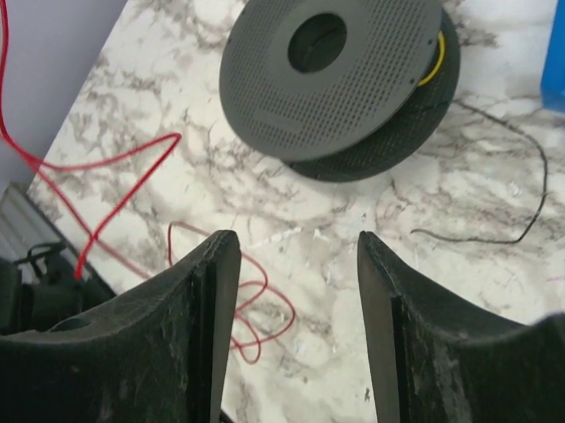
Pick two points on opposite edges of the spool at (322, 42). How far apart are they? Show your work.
Actual span ~ 20.5 cm
Edge pixels: (248, 2), (447, 111)
Span in the image = sqrt((447 - 248)**2 + (111 - 2)**2) = 227 px
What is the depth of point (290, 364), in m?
0.359
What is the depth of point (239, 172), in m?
0.443
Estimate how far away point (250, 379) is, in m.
0.373
